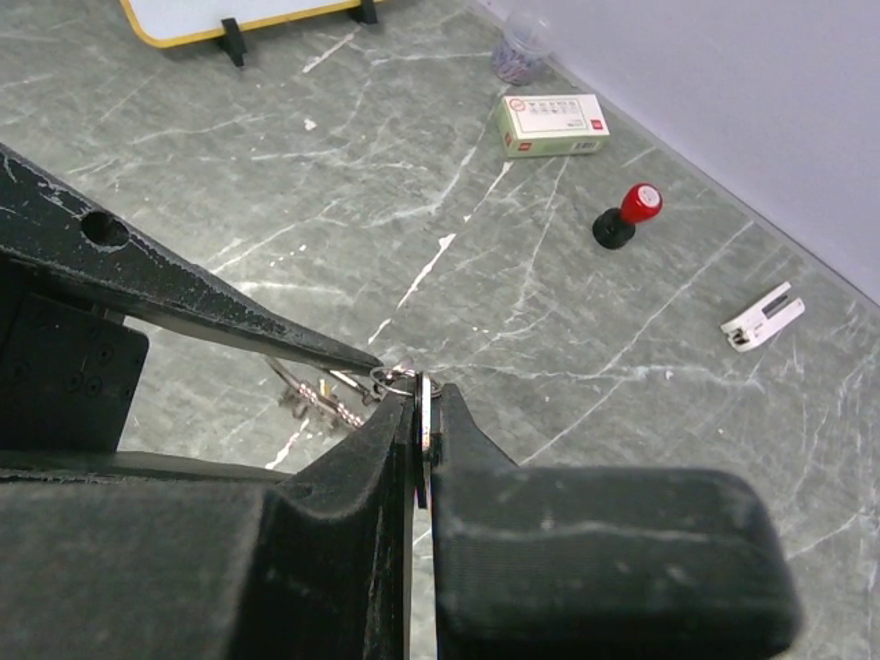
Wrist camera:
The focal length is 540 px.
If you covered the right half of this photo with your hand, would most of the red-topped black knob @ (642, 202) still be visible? no
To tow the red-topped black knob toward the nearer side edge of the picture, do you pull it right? yes
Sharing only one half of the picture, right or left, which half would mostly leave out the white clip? left
